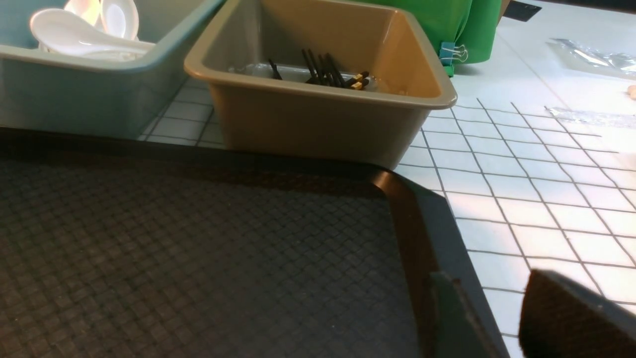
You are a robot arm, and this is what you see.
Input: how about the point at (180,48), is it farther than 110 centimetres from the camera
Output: no
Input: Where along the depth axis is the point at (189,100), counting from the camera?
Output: about 51.3 centimetres
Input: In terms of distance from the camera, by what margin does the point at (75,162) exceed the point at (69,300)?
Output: about 11.4 centimetres
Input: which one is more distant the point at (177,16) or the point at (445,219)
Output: the point at (177,16)
